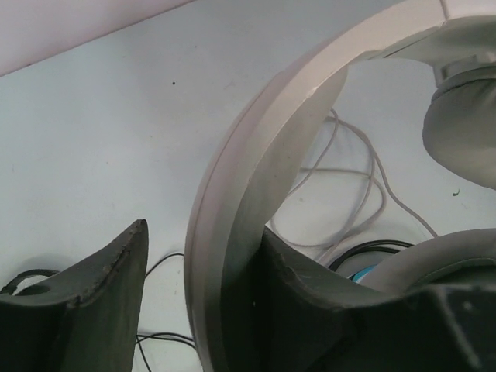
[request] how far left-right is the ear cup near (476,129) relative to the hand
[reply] Right by 0.092 metres
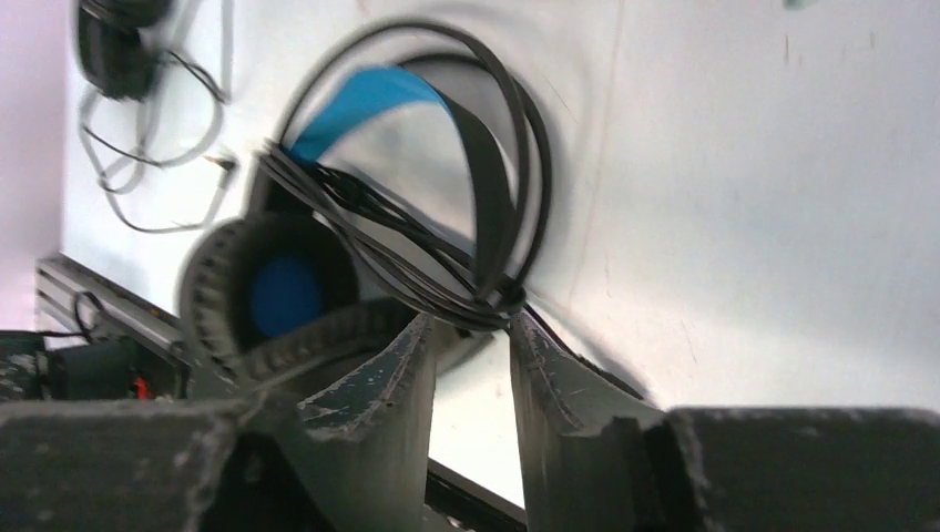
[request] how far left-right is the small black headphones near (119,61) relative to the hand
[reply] Left by 0.308 metres
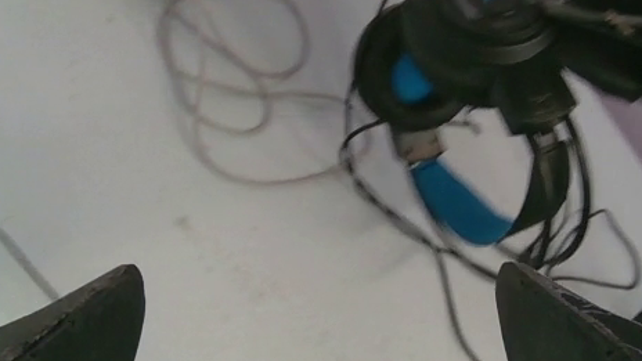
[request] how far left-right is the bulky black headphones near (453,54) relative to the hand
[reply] Right by 0.077 metres
